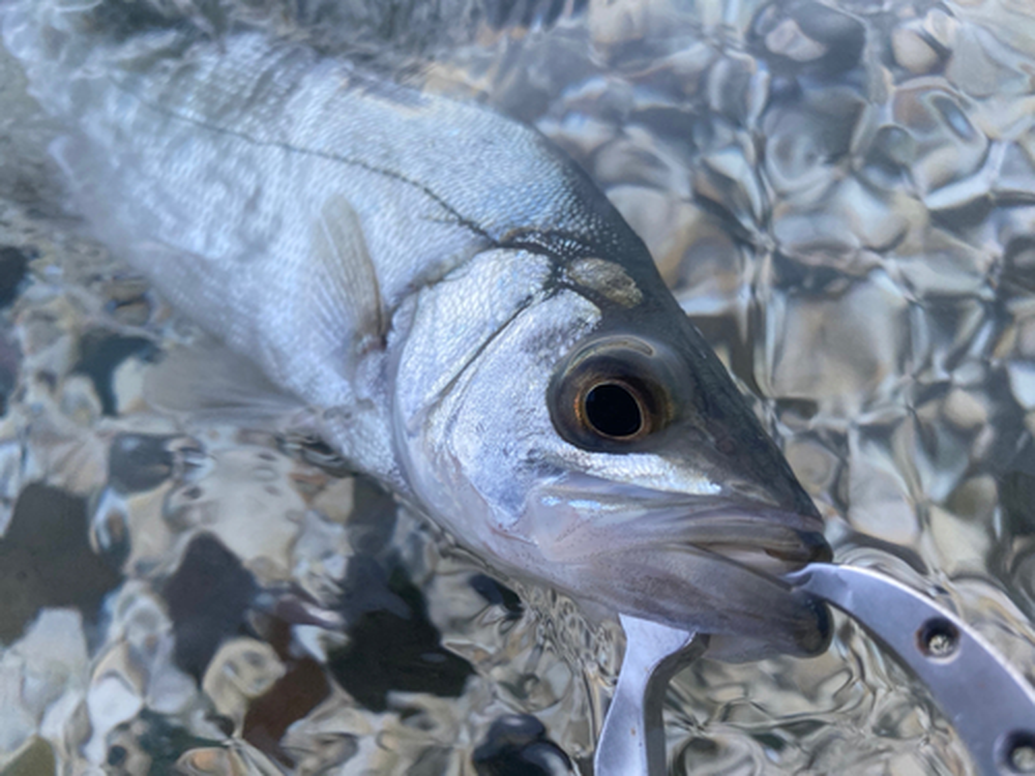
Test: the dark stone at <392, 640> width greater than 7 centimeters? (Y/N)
N.

